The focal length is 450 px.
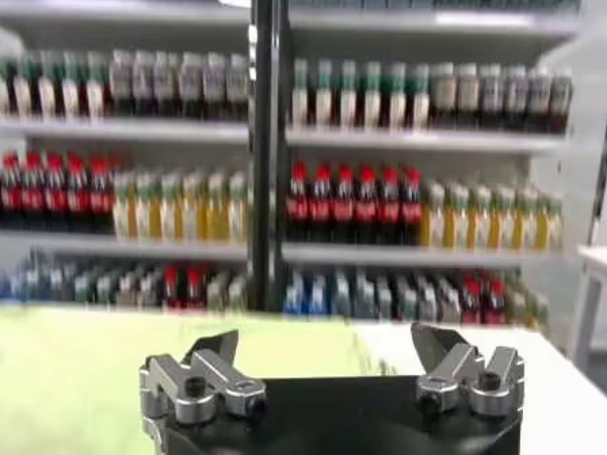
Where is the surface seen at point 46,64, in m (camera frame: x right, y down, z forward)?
(-0.732, -0.465, 1.309)

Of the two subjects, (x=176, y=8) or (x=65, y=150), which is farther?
(x=65, y=150)

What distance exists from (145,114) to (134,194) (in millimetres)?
242

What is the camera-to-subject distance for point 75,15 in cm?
134.2

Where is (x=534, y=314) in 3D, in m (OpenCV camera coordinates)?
(0.679, 0.257, 1.288)

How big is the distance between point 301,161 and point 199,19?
48.0cm

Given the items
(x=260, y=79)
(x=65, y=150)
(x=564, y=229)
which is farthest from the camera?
(x=65, y=150)

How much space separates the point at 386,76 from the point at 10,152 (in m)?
1.29

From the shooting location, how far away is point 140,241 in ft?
4.20

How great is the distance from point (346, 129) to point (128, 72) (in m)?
0.66

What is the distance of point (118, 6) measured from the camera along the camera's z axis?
48.67 inches

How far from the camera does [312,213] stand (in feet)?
4.25

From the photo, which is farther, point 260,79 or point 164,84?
point 164,84

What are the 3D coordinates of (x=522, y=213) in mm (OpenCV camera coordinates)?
(643, -42, 1299)

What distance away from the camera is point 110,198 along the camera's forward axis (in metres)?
1.36

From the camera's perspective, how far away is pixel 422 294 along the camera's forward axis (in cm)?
128.0

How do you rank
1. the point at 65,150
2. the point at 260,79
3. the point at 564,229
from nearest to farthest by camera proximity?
the point at 260,79 < the point at 564,229 < the point at 65,150

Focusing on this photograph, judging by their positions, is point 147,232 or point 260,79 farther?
point 147,232

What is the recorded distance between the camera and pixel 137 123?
1.33 m

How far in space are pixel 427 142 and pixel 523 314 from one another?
575 mm

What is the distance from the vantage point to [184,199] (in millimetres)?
1295

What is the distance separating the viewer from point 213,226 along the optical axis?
1.29 metres

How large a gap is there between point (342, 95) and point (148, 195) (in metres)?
0.63
